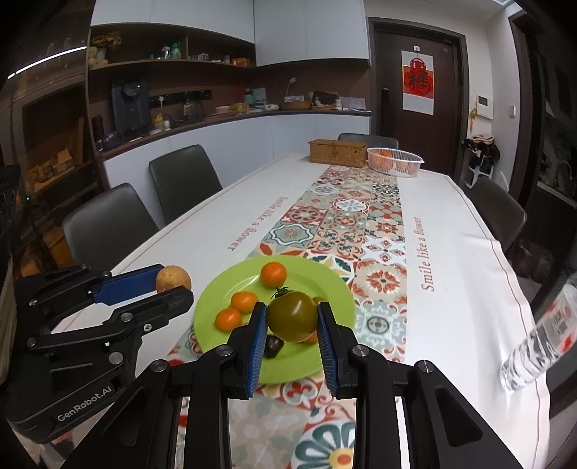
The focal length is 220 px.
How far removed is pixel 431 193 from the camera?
668 mm

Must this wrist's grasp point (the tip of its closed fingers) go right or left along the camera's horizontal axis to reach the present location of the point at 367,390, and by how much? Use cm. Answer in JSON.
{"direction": "right", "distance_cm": 2.3}

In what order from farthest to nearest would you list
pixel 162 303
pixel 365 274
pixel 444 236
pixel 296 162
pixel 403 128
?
pixel 403 128, pixel 296 162, pixel 444 236, pixel 365 274, pixel 162 303

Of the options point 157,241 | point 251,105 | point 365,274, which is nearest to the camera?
point 365,274

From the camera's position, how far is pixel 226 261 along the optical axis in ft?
1.34

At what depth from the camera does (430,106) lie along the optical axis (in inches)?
60.78

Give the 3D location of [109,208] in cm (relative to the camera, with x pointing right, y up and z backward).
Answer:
(-71.0, 15.4, -63.6)

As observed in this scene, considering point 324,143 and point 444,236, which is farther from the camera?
point 324,143

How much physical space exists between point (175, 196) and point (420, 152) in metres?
2.22

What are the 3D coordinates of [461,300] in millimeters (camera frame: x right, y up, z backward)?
(285, -88, -287)

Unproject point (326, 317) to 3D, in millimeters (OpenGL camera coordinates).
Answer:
(17, -34, -105)

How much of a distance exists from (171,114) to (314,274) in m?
1.65

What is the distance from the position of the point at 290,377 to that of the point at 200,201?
1064 mm

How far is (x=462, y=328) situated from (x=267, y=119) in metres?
2.02

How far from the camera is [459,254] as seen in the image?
0.39 metres

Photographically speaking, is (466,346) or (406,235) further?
(406,235)

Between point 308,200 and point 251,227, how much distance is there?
0.651 feet

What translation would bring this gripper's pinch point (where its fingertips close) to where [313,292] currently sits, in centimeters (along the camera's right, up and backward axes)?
(3.0, -2.8, -19.5)

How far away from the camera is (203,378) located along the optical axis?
0.06 meters

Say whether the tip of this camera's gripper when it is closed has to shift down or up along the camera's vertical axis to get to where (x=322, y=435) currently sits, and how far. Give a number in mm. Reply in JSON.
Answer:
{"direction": "down", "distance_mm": 152}

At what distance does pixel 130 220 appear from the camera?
706 millimetres

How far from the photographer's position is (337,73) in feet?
5.17

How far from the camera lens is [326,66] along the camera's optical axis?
1.56 m

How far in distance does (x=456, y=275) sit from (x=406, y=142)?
2092mm

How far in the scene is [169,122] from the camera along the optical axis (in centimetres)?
120.2

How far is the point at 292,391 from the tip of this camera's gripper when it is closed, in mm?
145
